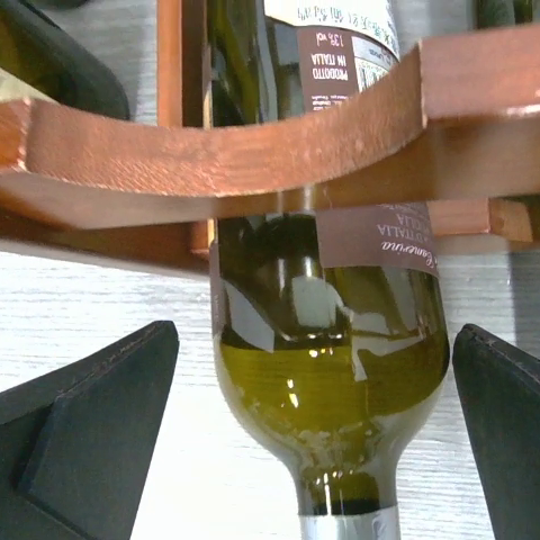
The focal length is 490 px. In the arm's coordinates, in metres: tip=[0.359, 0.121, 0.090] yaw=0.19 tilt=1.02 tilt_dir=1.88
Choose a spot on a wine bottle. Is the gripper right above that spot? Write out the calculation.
Wine bottle: at (331, 338)
Spot straight below the gripper: (310, 334)
Error right in the picture ≈ 0.012 m
Error up in the picture ≈ -0.001 m
Picture right, in the arm's axes = (cos(yaw), sin(yaw)) = (cos(0.19), sin(0.19)) = (0.982, 0.189)
Picture up, in the arm's axes = (-sin(yaw), cos(yaw)) = (-0.189, 0.982)
Move = error right × picture right + error up × picture up = 0.012 × (0.982, 0.189) + (-0.001) × (-0.189, 0.982) = (0.012, 0.001) m
Goal = tip + move = (0.359, 0.121) + (0.012, 0.001) = (0.371, 0.122) m
Distance to move = √(0.012² + 0.001²) = 0.012 m
Lined up (within 0.02 m)? 0.012 < 0.02, so yes
